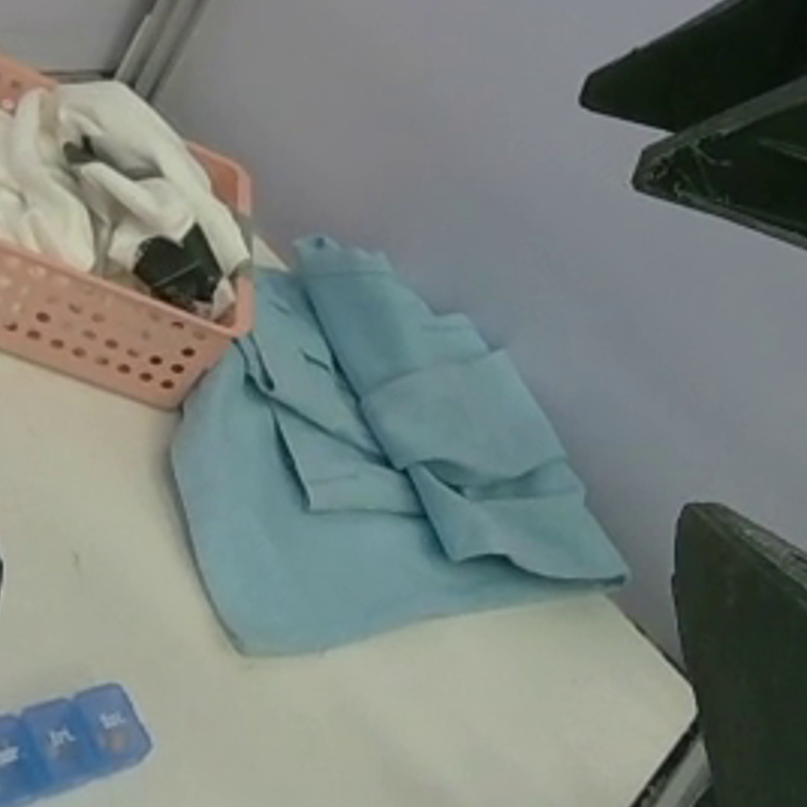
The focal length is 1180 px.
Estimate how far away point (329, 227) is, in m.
1.021
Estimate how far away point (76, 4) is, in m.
0.990
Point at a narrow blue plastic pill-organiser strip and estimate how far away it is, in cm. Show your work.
Location: (22, 757)
Edge pixels: (24, 712), (53, 792)
Size in pixels = √((53 − 24)² + (792 − 712)²) = 85 px
Actual size ≈ 3.8 cm
Depth = focal length × actual size ÷ size in pixels = 1180 × 3.8 ÷ 85 = 52.8 cm
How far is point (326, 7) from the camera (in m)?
0.970
